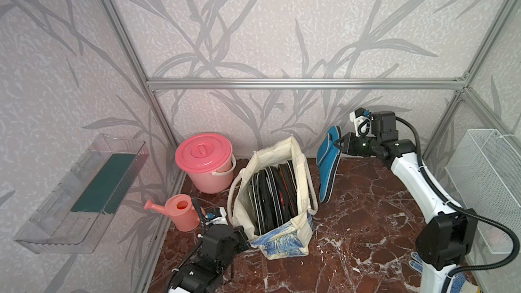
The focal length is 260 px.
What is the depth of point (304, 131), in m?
1.162
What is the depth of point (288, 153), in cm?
94.4
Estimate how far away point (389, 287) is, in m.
0.852
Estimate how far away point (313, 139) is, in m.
1.196
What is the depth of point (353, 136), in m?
0.779
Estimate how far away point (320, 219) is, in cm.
101.9
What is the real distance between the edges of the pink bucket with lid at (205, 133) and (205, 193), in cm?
24.6
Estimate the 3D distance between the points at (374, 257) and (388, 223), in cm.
16.2
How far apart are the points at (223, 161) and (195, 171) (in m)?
0.108
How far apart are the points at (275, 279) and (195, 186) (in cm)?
51.4
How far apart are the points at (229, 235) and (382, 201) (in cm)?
71.2
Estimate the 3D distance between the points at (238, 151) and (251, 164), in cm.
39.4
